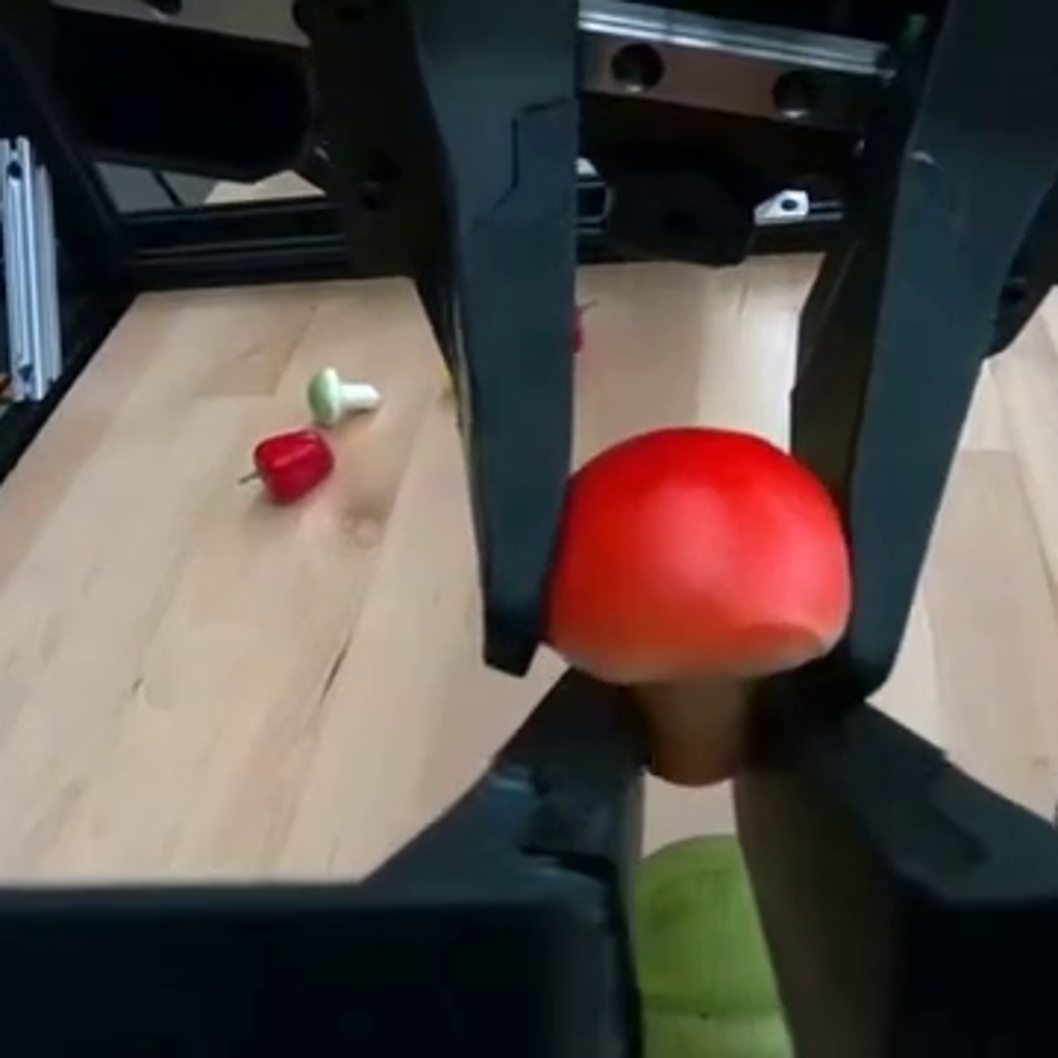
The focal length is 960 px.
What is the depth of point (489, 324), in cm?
9.2
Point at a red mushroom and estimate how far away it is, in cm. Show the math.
Position in the image: (703, 559)
Edge pixels: (612, 680), (786, 454)
Size in pixels = √((786 − 612)² + (680 − 454)²) = 285 px
Real size ≈ 2.6 cm
Depth = focal length × real size ÷ size in pixels = 960 × 2.6 ÷ 285 = 8.8 cm
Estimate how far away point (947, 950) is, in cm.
5.3
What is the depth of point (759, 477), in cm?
8.5
